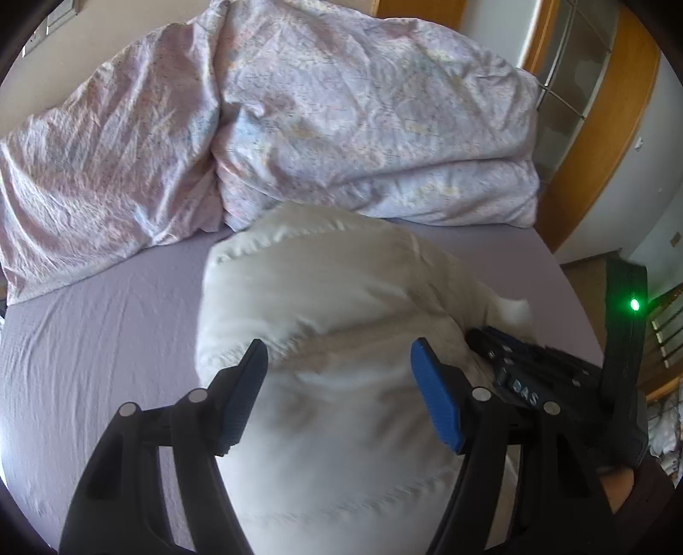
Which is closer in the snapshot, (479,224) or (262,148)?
(262,148)

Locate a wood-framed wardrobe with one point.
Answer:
[598, 107]

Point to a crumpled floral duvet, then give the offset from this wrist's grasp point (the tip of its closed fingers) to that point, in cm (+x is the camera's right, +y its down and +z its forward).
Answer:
(363, 128), offset (2.9, -21.8, 15.4)

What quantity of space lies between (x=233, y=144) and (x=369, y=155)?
17.1 cm

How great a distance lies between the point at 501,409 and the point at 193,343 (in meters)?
0.28

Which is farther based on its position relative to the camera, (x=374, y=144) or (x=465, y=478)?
(x=374, y=144)

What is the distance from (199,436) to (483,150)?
0.44 meters

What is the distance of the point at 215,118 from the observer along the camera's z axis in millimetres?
254

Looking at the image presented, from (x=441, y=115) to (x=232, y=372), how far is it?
1.191 ft

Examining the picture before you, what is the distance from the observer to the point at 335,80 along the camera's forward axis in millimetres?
241

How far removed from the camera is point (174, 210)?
27.8 centimetres

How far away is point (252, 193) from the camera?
30.4 cm

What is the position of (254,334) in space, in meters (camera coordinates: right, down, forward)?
(-0.044, 0.029, 0.128)

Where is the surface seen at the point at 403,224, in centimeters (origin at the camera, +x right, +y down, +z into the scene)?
(9.6, -8.1, 38.4)

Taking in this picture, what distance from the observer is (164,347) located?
23.7 cm

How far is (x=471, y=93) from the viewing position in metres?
0.28

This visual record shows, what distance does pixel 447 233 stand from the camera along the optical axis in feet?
1.29

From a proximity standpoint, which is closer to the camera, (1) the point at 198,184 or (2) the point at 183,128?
(2) the point at 183,128

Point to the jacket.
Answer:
(325, 325)

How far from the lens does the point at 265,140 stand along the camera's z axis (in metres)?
0.27
